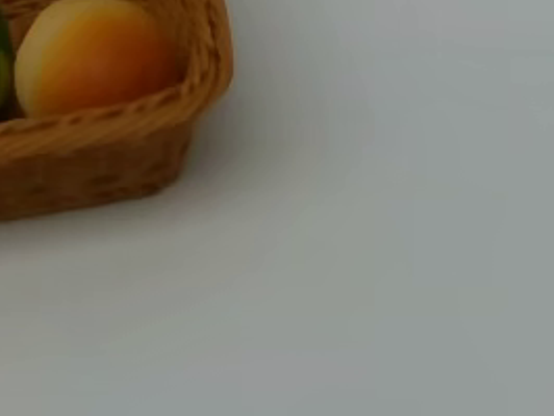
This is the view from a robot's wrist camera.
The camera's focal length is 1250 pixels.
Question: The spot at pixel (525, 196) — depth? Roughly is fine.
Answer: 54 centimetres

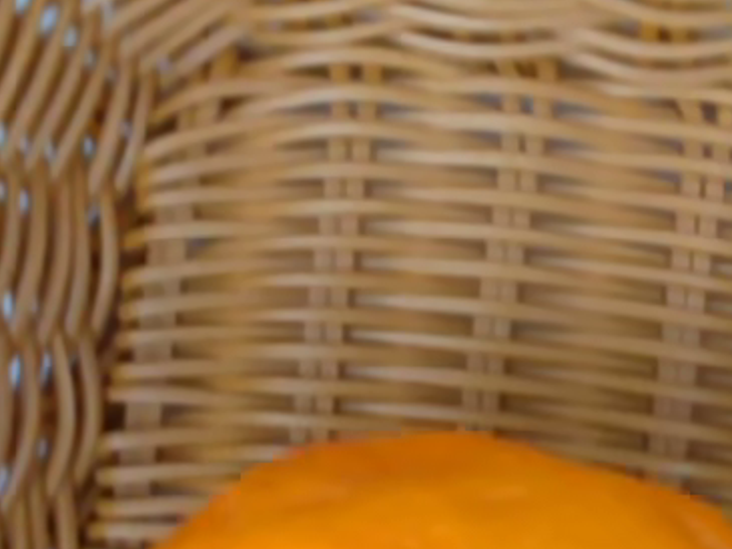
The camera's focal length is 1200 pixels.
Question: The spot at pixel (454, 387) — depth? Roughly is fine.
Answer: 17 centimetres

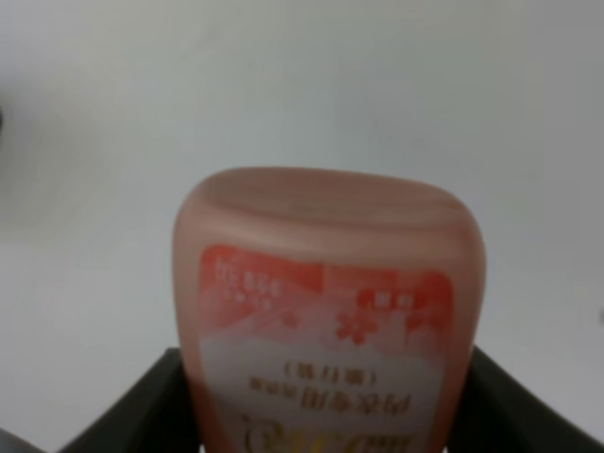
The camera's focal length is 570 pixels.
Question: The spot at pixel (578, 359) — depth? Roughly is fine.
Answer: 11 centimetres

